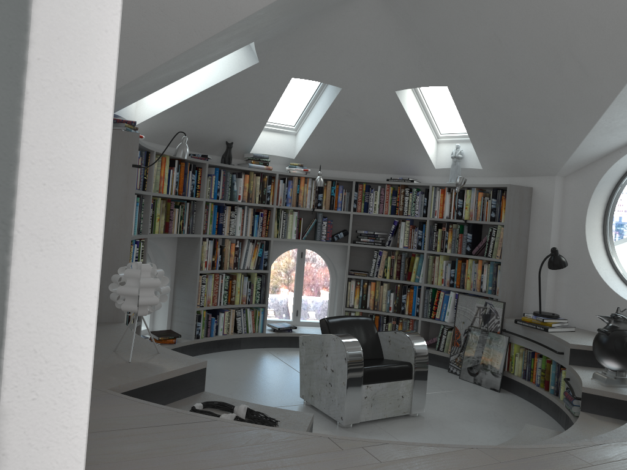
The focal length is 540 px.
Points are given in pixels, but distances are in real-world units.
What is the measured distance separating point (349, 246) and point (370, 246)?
254mm

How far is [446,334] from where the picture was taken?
604 cm

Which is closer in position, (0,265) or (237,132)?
(0,265)

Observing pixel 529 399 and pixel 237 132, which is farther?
pixel 237 132

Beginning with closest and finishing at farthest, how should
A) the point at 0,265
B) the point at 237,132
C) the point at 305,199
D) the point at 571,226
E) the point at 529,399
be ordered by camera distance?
the point at 0,265 → the point at 529,399 → the point at 571,226 → the point at 237,132 → the point at 305,199

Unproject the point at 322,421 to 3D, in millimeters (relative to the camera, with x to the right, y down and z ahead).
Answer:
(68, 1553, 4157)

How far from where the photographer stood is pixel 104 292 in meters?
3.83

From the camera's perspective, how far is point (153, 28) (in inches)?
115

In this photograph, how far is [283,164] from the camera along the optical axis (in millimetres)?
6668

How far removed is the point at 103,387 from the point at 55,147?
1753 millimetres

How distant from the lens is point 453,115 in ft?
64.6

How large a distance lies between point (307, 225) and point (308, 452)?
15.8 feet

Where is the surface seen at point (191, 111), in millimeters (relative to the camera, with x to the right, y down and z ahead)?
(-1163, -1025, 5196)

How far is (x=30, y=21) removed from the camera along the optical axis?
103 centimetres

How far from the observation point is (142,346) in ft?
10.7

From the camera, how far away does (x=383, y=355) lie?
471 cm

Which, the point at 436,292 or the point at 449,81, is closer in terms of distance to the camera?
the point at 449,81

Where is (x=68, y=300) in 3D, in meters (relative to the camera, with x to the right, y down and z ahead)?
(-0.49, 0.16, 1.08)

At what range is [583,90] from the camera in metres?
4.26

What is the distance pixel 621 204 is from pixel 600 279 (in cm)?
3109

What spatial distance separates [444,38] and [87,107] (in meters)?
4.16

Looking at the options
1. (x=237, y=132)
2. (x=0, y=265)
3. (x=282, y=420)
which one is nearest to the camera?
(x=0, y=265)

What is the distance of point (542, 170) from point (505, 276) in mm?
1138
